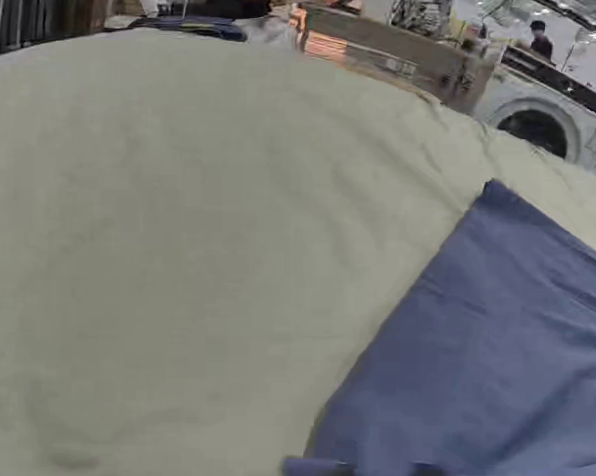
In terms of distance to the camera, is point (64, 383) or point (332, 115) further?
point (332, 115)

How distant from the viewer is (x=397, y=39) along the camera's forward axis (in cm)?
151.4

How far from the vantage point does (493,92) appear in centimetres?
140.2

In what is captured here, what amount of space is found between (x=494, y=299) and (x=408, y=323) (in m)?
0.09

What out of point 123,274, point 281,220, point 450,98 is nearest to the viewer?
point 123,274

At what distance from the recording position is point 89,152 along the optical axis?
0.34 meters

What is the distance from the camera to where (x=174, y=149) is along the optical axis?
1.218 feet

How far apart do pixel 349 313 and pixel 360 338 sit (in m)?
0.02

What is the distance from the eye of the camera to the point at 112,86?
1.641ft

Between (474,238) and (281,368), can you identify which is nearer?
(281,368)

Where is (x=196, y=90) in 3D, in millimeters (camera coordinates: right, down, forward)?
(-151, -212, 527)

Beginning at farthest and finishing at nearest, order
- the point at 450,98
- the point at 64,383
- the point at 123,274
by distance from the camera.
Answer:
the point at 450,98
the point at 123,274
the point at 64,383

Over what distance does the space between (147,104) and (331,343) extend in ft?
1.30

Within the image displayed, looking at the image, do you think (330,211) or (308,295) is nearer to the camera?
(308,295)

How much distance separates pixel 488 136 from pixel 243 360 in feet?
2.66

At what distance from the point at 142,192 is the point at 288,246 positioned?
0.13 m

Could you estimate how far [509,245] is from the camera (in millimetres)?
342

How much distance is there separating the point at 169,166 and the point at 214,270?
0.471 ft

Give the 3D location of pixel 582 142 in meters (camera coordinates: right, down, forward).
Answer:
(1.205, -0.475, 1.338)

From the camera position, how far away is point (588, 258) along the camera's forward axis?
0.35 meters

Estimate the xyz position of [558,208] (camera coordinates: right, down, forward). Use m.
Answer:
(0.403, -0.061, 0.507)

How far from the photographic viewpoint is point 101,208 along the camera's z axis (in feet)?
0.92

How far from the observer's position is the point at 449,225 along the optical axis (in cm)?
36.0
